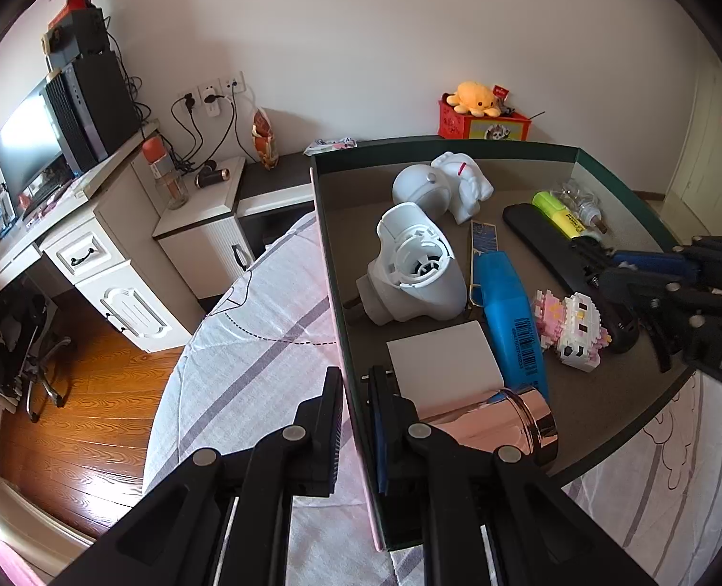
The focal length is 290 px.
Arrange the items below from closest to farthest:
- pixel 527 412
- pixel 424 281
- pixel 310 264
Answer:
pixel 527 412 → pixel 424 281 → pixel 310 264

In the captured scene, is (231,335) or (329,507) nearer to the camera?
(329,507)

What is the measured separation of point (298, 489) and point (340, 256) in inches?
6.38

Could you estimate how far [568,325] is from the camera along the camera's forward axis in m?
0.131

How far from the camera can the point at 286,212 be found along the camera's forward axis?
89.3cm

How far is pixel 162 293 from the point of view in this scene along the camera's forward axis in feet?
2.634

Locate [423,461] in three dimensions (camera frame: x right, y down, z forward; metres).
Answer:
(0.017, 0.044, 0.067)

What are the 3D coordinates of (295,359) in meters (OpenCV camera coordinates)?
(-0.037, 0.038, 0.162)

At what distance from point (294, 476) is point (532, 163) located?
1.000ft

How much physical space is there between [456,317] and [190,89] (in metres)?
1.167

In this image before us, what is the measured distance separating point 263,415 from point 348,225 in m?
0.151

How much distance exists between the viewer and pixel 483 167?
22.9 cm

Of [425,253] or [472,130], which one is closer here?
[425,253]

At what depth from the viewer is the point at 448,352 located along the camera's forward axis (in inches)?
5.21

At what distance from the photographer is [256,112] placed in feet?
2.798

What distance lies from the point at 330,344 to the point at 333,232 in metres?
0.094

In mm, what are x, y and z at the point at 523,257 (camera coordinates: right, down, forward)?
(123, -28, 197)

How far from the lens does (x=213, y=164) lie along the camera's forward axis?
93.9cm

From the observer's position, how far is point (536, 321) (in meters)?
0.141

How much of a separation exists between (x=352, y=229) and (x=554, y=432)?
189mm

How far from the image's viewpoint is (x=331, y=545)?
0.097 metres

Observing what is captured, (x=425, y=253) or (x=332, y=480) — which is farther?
(x=425, y=253)

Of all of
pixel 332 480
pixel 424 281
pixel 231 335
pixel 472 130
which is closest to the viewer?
pixel 332 480
